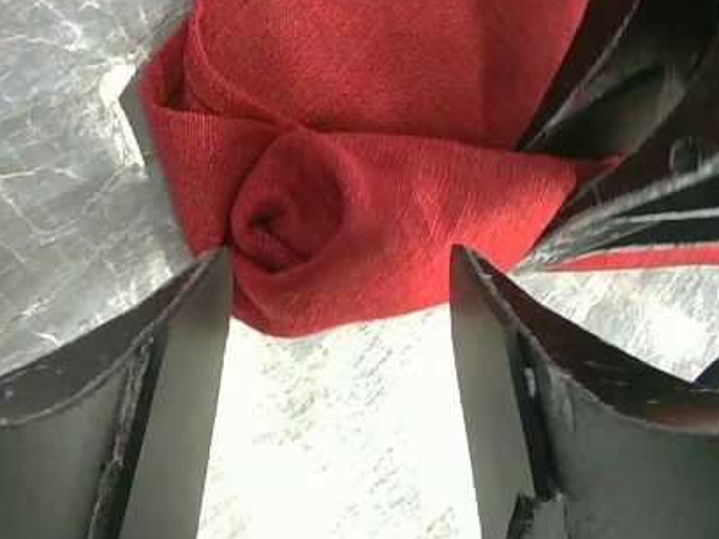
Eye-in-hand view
Along the viewing direction, how far away is the dark red napkin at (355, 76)?
20.7 cm.
How far laterally do the gripper fingers have to travel to be aligned with the dark red napkin?
0.4 cm to the right.
